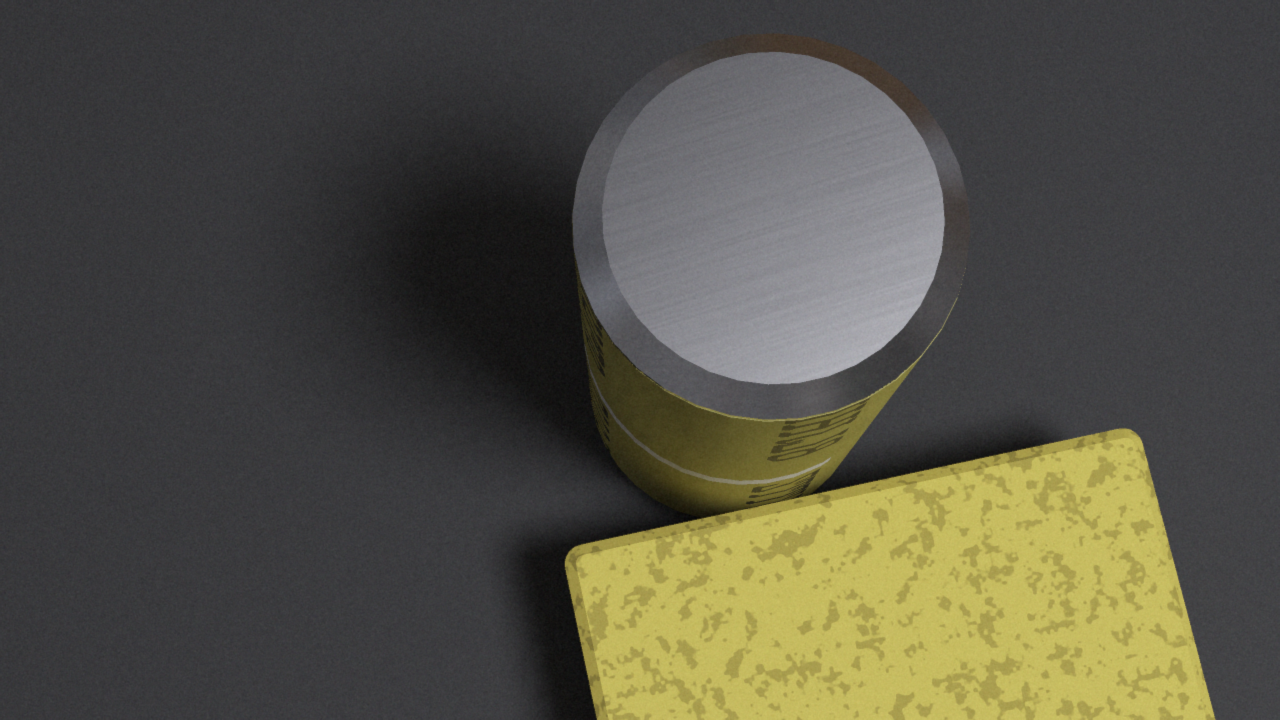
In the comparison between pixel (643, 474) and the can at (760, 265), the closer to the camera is the can at (760, 265).
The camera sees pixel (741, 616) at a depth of 356 millimetres.
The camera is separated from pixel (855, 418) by 288 millimetres.
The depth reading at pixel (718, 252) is 267 millimetres.
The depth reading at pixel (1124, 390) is 400 millimetres.
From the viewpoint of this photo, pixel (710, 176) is 269 millimetres away.
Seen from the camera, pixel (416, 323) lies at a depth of 402 millimetres.
